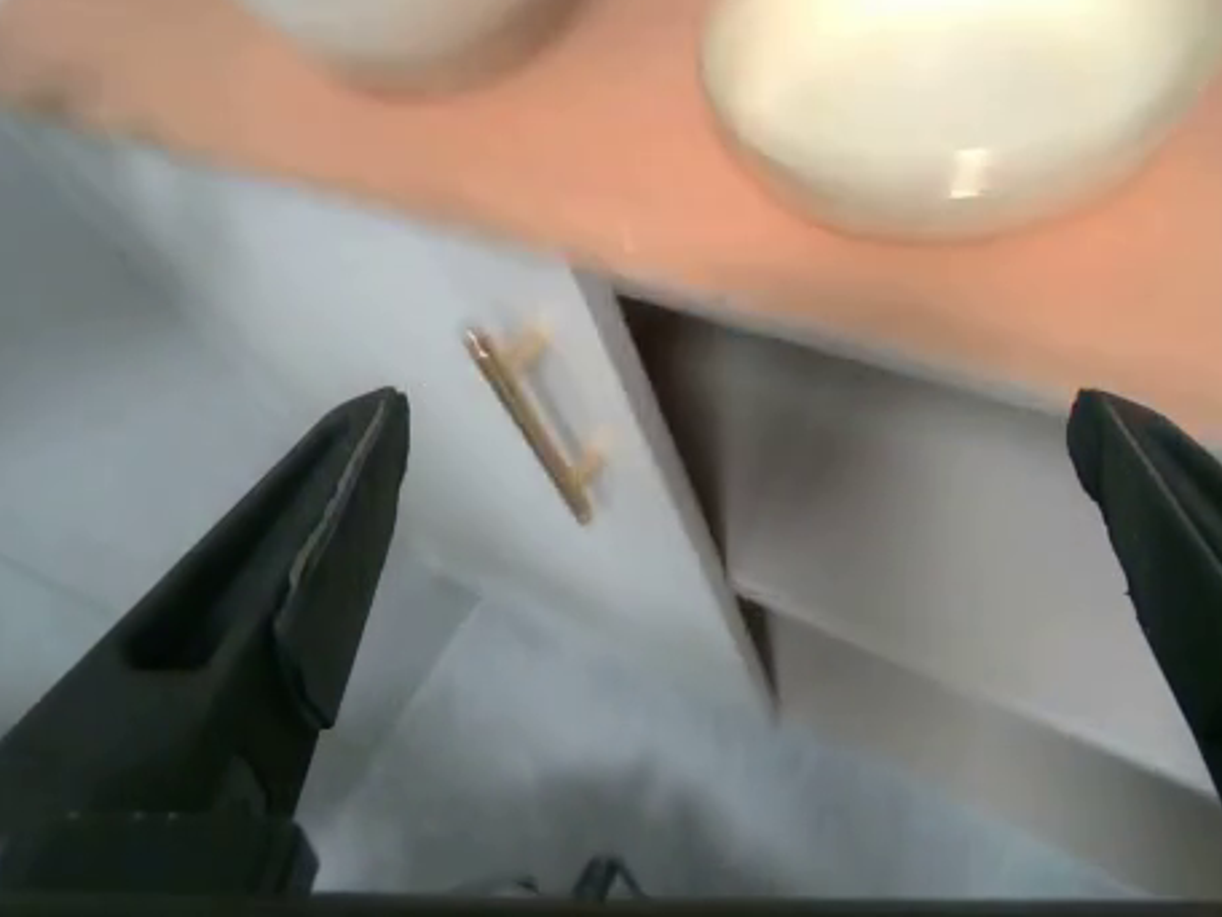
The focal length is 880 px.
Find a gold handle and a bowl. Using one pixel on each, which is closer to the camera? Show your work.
Gold handle: pixel (502, 363), depth ≈ 36.8 cm
Bowl: pixel (947, 87), depth ≈ 27.4 cm
Depths: 27.4 < 36.8
Closer to the camera: bowl
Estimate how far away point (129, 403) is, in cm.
63.5
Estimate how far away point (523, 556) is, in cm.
73.6
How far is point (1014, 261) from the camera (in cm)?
22.6
